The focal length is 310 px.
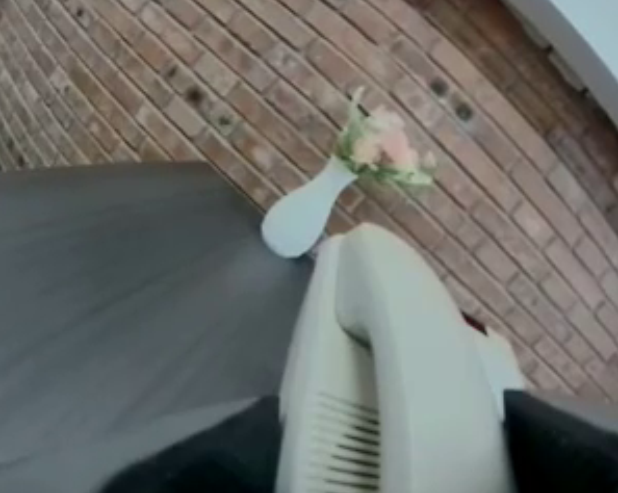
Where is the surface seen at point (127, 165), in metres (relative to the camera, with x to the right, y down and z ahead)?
(-0.289, -0.125, 0.475)

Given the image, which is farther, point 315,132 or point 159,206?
point 315,132

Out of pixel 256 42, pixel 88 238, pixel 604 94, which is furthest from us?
pixel 256 42

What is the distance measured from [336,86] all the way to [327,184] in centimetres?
22.5

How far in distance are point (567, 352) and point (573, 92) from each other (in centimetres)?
65.9

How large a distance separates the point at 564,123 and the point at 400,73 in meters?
0.381

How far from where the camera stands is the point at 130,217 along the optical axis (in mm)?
397

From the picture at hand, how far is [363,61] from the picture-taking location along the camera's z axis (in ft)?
1.919

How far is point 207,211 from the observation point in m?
0.546

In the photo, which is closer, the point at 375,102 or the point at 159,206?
the point at 159,206

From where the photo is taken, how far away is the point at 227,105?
668 millimetres

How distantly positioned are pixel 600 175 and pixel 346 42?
646 millimetres

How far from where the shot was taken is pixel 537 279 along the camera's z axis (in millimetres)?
600

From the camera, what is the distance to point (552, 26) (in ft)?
1.298

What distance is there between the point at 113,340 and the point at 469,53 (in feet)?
2.432

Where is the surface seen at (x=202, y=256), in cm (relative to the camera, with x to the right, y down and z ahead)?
(-14.9, 1.5, 44.4)

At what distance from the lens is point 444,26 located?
1.727 feet

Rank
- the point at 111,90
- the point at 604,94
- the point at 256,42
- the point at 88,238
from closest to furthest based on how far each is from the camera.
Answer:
the point at 88,238 < the point at 604,94 < the point at 256,42 < the point at 111,90

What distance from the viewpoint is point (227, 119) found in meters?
0.676

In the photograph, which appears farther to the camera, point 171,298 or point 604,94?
point 604,94

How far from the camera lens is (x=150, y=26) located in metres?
0.663

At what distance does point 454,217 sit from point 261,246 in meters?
0.403

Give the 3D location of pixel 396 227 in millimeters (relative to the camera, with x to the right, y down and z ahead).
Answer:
(186, -41, 650)
